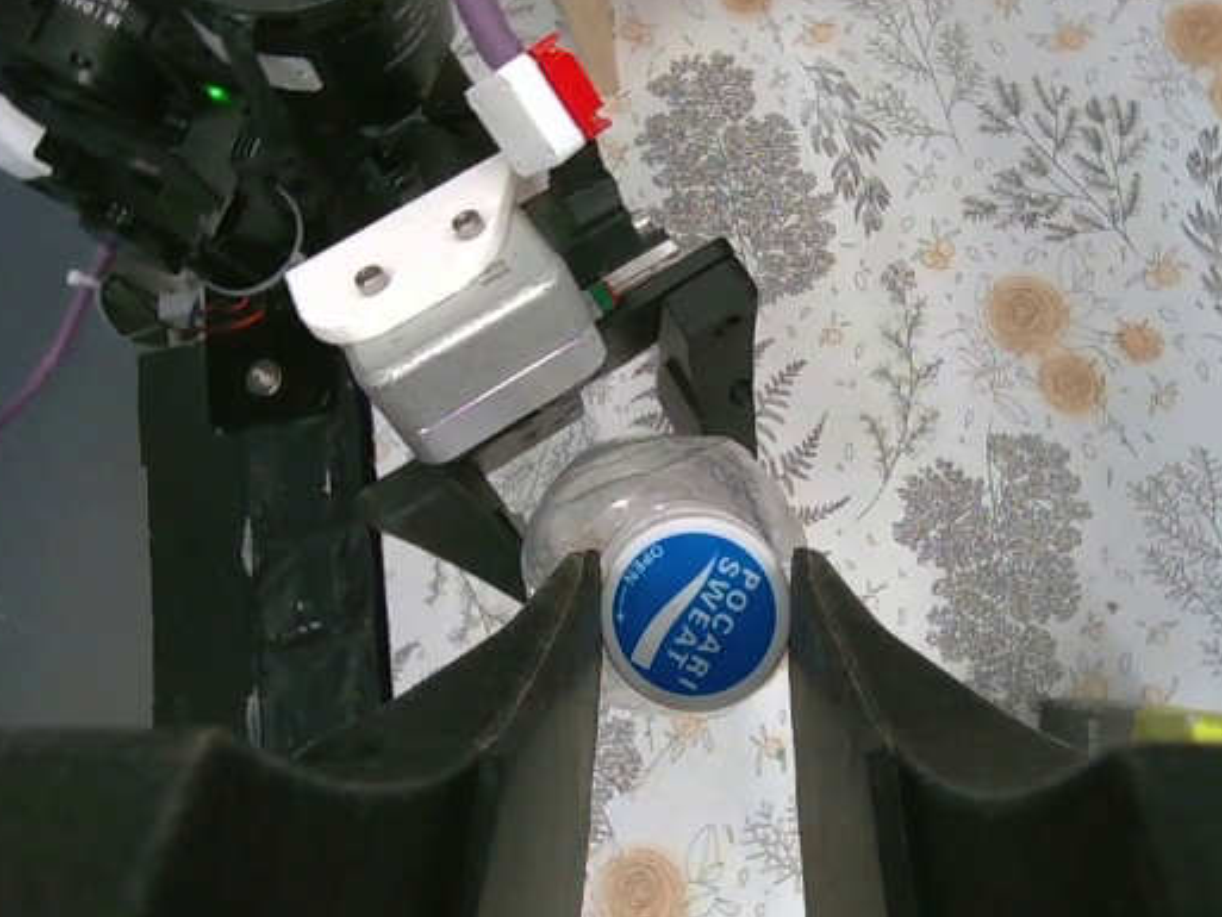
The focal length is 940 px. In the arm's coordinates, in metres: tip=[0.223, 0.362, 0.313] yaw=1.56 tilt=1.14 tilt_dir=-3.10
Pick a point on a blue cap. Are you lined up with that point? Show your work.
Blue cap: pixel (694, 591)
Where the gripper would land if lowered vertically: (699, 573)
Gap right in the picture ≈ 0.001 m
Gap up in the picture ≈ -0.004 m
Picture right, in the arm's axes = (cos(yaw), sin(yaw)) = (cos(1.56), sin(1.56)) = (0.011, 1.000)
Picture up, in the arm's axes = (-sin(yaw), cos(yaw)) = (-1.000, 0.011)
Move = gap right × picture right + gap up × picture up = 0.001 × (0.011, 1.000) + (-0.004) × (-1.000, 0.011) = (0.004, 0.001) m
Goal = tip + move = (0.223, 0.362) + (0.004, 0.001) = (0.227, 0.363) m
Length of the move = √(0.004² + 0.001²) = 0.004 m
Lined up (within 0.02 m)? 0.004 < 0.02, so yes
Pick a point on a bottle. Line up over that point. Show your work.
Bottle: pixel (694, 532)
Where the gripper would land if lowered vertically: (699, 573)
Gap right in the picture ≈ 0.001 m
Gap up in the picture ≈ 0.004 m
Picture right, in the arm's axes = (cos(yaw), sin(yaw)) = (cos(1.56), sin(1.56)) = (0.011, 1.000)
Picture up, in the arm's axes = (-sin(yaw), cos(yaw)) = (-1.000, 0.011)
Move = gap right × picture right + gap up × picture up = 0.001 × (0.011, 1.000) + 0.004 × (-1.000, 0.011) = (-0.004, 0.001) m
Goal = tip + move = (0.223, 0.362) + (-0.004, 0.001) = (0.219, 0.363) m
Length of the move = √((-0.004)² + 0.001²) = 0.004 m
Lined up before the move (within 0.02 m)? 0.004 < 0.02, so yes
